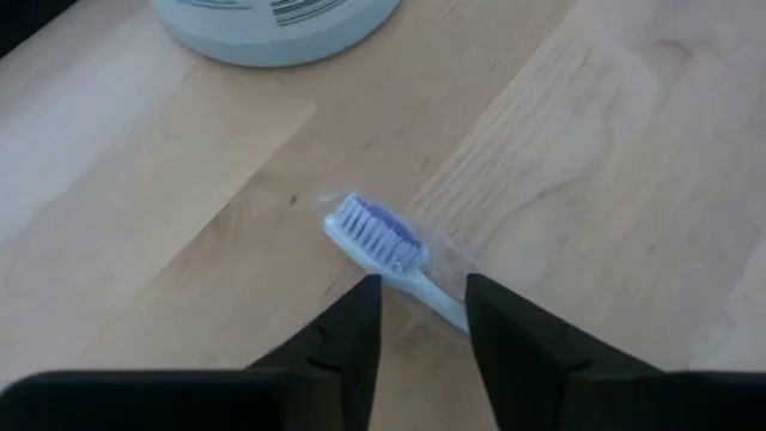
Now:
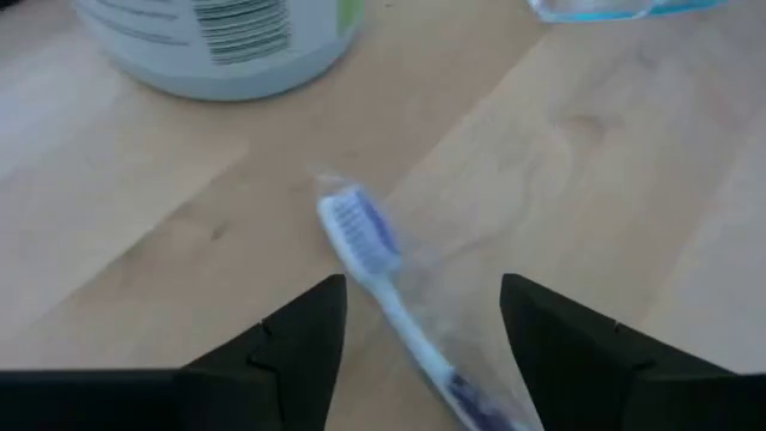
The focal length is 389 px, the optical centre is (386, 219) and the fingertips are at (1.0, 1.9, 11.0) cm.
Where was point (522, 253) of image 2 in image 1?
[602, 200]
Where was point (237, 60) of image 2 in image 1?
[298, 19]
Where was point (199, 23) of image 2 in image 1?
out of view
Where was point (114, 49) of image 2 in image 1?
[178, 24]
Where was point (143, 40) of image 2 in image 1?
[207, 8]
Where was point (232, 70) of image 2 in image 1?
[294, 30]
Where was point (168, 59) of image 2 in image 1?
[232, 26]
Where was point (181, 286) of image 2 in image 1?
[265, 251]
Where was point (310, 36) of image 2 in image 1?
out of view
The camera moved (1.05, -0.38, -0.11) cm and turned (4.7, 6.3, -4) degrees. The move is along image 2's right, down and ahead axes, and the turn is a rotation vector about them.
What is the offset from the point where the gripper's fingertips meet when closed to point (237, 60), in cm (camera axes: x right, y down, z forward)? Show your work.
Match in image 1: (298, 19)
Lens distortion: small
Corrected for the turn = (298, 19) rotated by (-4.7, -6.3, 4) degrees = (269, 46)
Shift in x = 269 - 237 = 32 px
Pixels from centre = 269 - 386 = -117 px
Depth = (focal length × move right - pixels from centre × move ahead) / shift = (389 × 1.05 - (-117) × (-0.11)) / 32 = (408.45 - 12.87) / 32 = 395.58 / 32 = 12.4 cm
Right of the camera = (x - centre x) × depth / focal length = (237 - 386) × 12.4 / 389 = -4.7 cm
Down from the camera = (y - centre y) × depth / focal length = (60 - 219) × 12.4 / 389 = -5.1 cm
From the fingertips = (right, down, depth) - fingertips = (-4.7, -5.1, 12.4) - (1.0, 1.9, 11.0) = (-5.7, -7.0, 1.4) cm
Between the fingers? no
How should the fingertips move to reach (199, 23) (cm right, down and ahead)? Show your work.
Match in image 1: out of view, so can't triangulate
Depth by eye ≈ 10.3 cm
Right of the camera = (x - centre x) × depth / focal length = (199 - 386) × 10.3 / 389 = -5.0 cm
Down from the camera = (y - centre y) × depth / focal length = (23 - 219) × 10.3 / 389 = -5.2 cm
From the fingertips = (right, down, depth) - fingertips = (-5.0, -5.2, 10.3) - (1.0, 1.9, 11.0) = (-6.0, -7.1, -0.7) cm
Between the fingers? no
